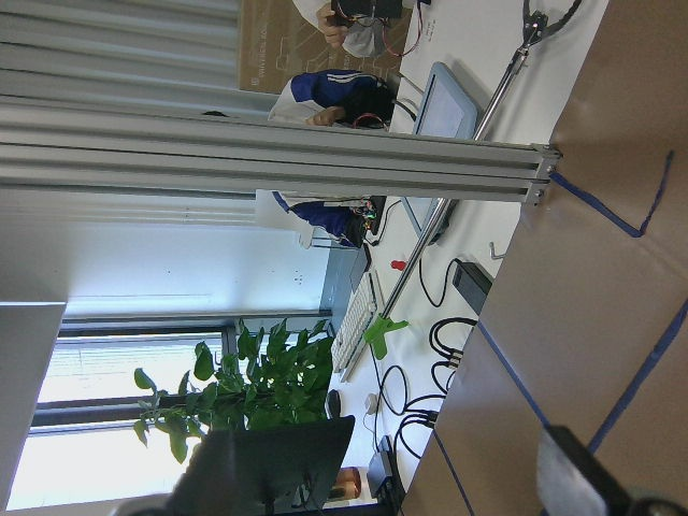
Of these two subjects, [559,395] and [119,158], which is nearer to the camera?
[119,158]

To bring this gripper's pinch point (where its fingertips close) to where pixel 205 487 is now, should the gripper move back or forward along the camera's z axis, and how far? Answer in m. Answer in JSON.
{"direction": "back", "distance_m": 0.044}

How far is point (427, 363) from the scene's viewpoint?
1.02 metres

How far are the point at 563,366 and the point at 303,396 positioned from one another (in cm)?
250.8

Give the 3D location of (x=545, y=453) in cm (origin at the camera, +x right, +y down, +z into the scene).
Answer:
(5.5, 5.6, 14.1)

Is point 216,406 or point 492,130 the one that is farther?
point 216,406

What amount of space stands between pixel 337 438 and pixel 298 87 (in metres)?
1.03

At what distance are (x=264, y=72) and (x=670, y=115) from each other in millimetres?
2546

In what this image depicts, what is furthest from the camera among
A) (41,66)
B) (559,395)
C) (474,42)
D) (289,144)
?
(41,66)

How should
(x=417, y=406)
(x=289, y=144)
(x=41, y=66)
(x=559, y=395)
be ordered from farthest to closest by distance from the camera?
(x=41, y=66)
(x=417, y=406)
(x=559, y=395)
(x=289, y=144)

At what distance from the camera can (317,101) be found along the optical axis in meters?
1.51

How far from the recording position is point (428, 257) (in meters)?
1.02

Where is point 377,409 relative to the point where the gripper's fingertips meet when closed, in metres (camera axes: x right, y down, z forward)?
(0.062, 0.337, 1.124)

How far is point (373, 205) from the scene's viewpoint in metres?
1.30

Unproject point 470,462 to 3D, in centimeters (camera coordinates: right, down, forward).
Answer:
(18.0, 31.0, 74.1)

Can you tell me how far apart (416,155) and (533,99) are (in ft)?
1.02

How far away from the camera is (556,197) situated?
0.56 m

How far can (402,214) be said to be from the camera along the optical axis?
114.2 cm

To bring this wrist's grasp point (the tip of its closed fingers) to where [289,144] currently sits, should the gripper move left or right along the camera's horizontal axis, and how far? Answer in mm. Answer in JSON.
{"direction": "left", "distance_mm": 68}

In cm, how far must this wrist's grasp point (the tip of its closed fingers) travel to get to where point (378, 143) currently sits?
37.6

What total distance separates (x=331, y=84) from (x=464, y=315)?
905 millimetres

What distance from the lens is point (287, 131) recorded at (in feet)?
1.53

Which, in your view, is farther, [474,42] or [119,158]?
[474,42]

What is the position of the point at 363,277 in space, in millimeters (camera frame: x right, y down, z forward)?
(37, 60, 1315)

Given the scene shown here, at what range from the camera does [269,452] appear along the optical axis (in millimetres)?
1013

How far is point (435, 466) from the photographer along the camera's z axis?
0.84 meters

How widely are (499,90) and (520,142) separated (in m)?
0.08
